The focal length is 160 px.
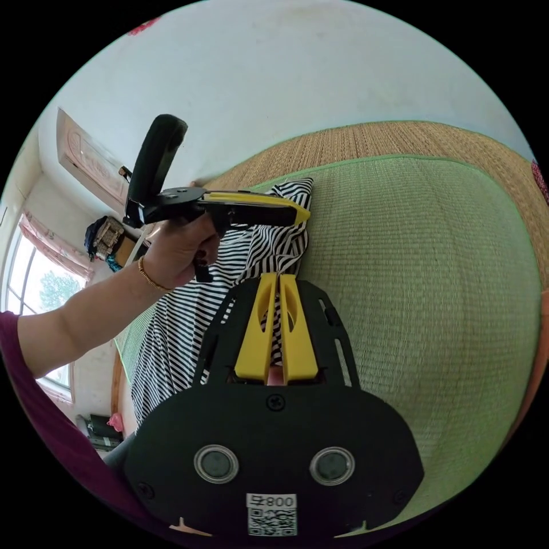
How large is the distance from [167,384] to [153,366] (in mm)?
109

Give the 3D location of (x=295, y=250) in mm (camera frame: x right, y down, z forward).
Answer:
(32, -47, 254)

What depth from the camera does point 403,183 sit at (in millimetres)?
208

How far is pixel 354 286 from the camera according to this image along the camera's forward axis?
0.193m

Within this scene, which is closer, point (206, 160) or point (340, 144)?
point (340, 144)

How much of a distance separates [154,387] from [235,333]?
1.475ft

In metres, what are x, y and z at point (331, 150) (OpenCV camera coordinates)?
(0.160, -0.375, 0.362)

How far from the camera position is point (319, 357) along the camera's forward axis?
64mm

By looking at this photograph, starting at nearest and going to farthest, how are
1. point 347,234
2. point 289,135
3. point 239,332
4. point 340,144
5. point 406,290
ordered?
1. point 239,332
2. point 406,290
3. point 347,234
4. point 340,144
5. point 289,135

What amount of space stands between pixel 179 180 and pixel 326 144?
0.991m

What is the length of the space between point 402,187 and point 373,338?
262 mm

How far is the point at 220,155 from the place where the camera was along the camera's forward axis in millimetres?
662

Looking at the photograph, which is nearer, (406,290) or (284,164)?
(406,290)

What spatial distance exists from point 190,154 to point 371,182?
952 mm

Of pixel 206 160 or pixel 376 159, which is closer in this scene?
pixel 376 159

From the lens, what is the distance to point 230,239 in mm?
382

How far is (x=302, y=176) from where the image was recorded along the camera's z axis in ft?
1.186

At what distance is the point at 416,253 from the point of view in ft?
0.532

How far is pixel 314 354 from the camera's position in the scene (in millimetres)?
66

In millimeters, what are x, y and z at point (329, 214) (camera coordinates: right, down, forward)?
(96, -117, 266)

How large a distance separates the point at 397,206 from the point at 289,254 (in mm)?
200

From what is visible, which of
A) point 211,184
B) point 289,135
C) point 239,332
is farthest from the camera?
point 211,184

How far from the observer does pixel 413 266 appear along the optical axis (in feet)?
0.522
